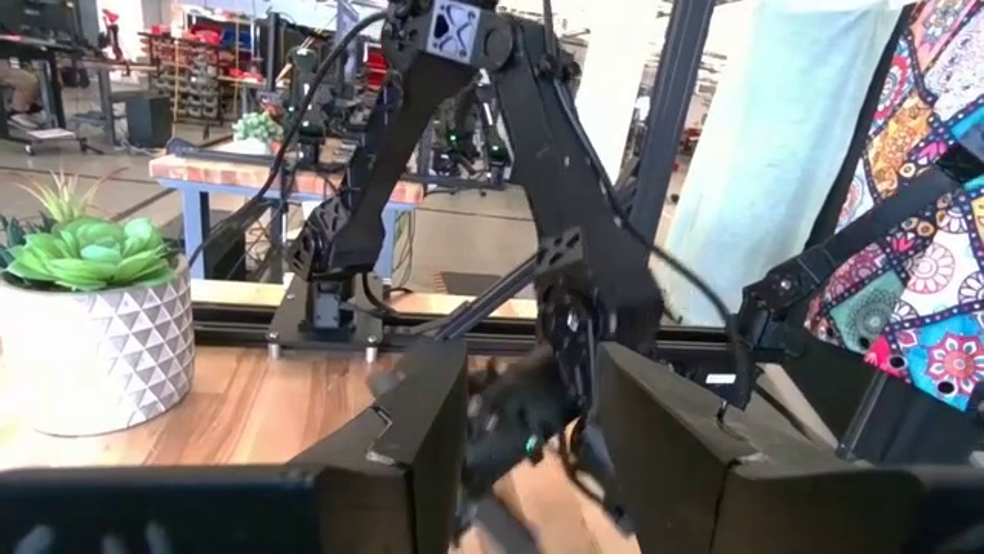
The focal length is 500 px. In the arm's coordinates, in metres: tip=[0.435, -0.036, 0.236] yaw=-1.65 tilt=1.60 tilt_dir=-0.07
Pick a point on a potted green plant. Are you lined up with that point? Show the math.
Potted green plant: at (85, 308)
Spot straight below the gripper: below the picture
Error right in the picture ≈ -0.307 m
Error up in the picture ≈ 0.245 m
Picture right, in the arm's axes = (cos(yaw), sin(yaw)) = (cos(-1.65), sin(-1.65)) = (-0.079, -0.997)
Picture up, in the arm's axes = (-sin(yaw), cos(yaw)) = (0.997, -0.079)
Move = error right · picture right + error up · picture up = -0.307 · (-0.079, -0.997) + 0.245 · (0.997, -0.079) = (0.269, 0.287) m
New position = tip + move = (0.435, -0.036) + (0.269, 0.287) = (0.704, 0.251) m
Length of the move = √(0.269² + 0.287²) = 0.393 m
Lined up (within 0.02 m)? 0.393 ≥ 0.02, so no
